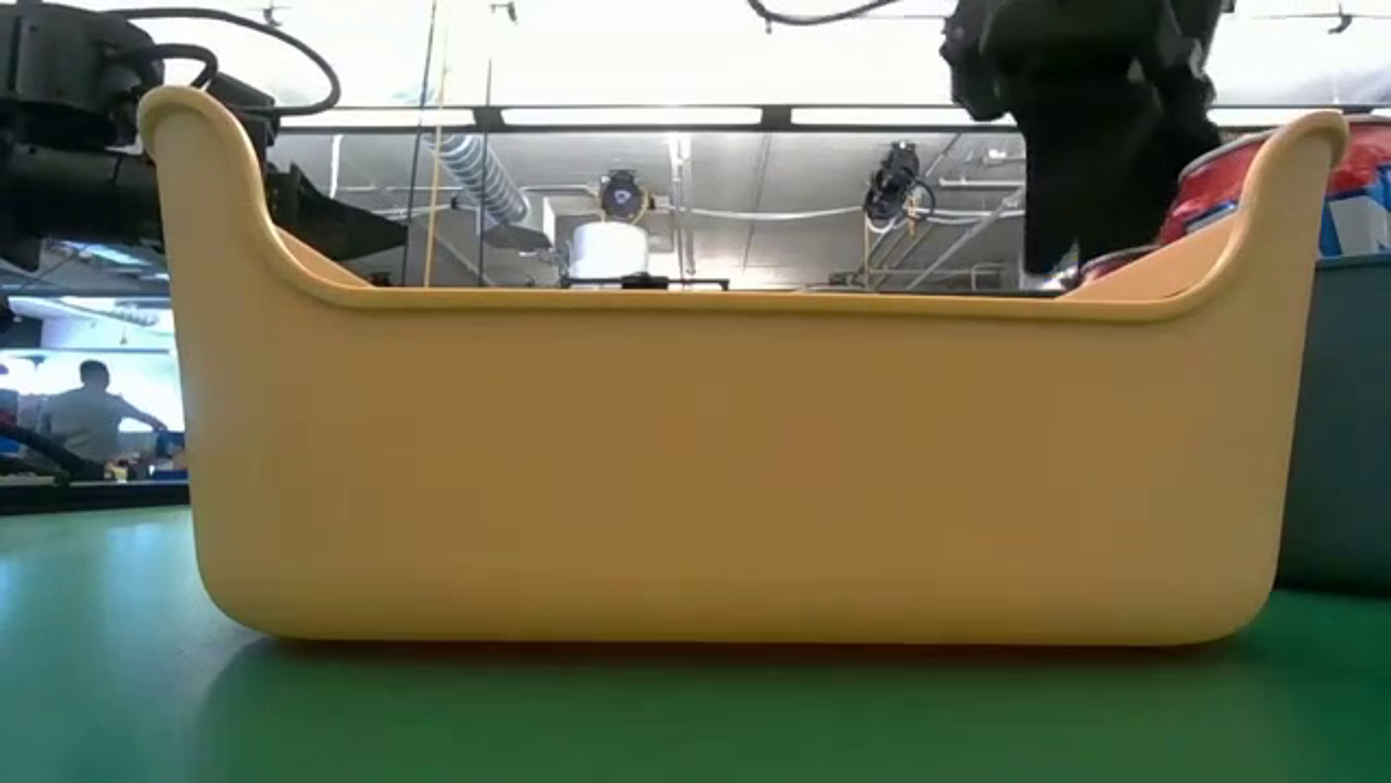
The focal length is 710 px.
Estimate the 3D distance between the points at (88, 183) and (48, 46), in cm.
8.1
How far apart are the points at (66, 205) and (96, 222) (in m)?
0.015
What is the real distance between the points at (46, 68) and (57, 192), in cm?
7.2
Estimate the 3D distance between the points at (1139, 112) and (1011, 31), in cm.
5.6
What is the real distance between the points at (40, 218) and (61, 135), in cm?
6.2
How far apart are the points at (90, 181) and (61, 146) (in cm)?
2.8
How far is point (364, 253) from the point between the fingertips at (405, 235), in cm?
3.0
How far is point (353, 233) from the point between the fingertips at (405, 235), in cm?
3.5
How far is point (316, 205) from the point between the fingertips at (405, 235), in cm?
5.7
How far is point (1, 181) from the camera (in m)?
0.391
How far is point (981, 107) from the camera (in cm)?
37.8
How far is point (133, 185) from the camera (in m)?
0.411
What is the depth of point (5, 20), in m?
0.409
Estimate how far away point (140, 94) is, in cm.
43.7
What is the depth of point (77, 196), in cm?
40.1
